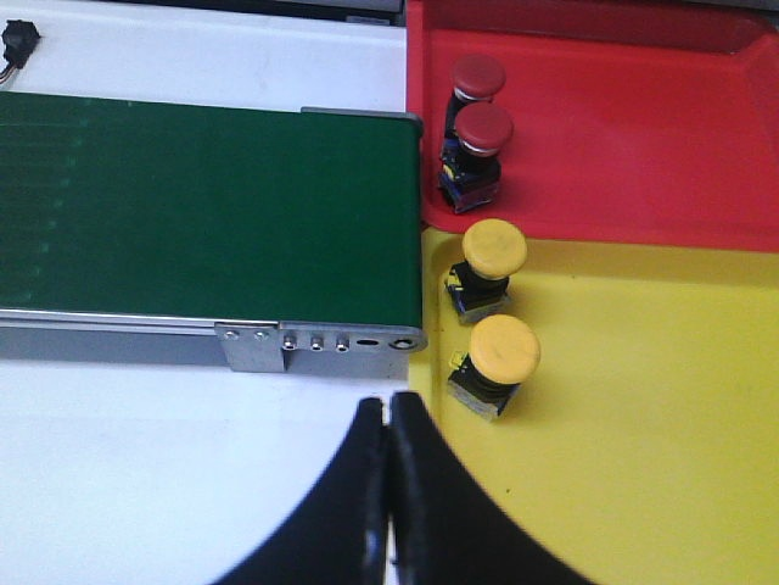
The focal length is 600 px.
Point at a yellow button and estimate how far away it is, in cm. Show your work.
Location: (504, 352)
Endpoints: (469, 349), (539, 349)
Span in the image = 539 - 469 = 70 px
True span ~ 3.7 cm
Distance = focal length * true span / span in the image = 600 * 3.7 / 70 = 31.7 cm
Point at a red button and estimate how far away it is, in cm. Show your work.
Location: (477, 73)
Endpoints: (452, 76), (504, 76)
Span in the image = 504 - 452 = 52 px
True span ~ 3.6 cm
Distance = focal length * true span / span in the image = 600 * 3.6 / 52 = 41.5 cm
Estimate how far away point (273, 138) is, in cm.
38.0
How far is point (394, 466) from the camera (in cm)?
8.9
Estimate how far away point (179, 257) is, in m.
0.33
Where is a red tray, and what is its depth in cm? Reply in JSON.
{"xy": [642, 104], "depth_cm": 51.0}
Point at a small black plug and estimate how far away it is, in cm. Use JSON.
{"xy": [20, 35], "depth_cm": 47.6}
